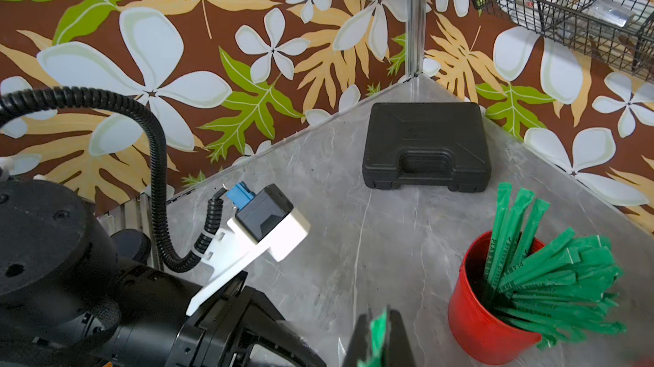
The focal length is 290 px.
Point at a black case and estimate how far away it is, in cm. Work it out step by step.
Pixel: (427, 139)
Opposite edges: (365, 143), (487, 148)
Apparent size = √((487 - 365)² + (148 - 143)²) = 122 px
Real size ≈ 22.7 cm
Depth = focal length × real size / apparent size = 290 × 22.7 / 122 = 54.0 cm
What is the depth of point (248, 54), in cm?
58.7
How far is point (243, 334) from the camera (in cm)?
20.5
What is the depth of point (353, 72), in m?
0.76
